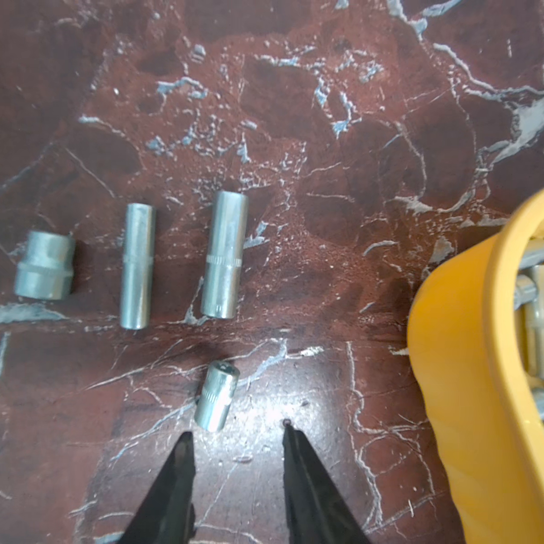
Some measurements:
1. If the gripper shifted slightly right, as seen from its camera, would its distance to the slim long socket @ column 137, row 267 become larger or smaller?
larger
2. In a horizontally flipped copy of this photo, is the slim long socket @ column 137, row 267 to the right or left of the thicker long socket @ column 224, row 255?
right
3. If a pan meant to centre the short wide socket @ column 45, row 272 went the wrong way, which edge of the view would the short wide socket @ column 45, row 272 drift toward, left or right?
left
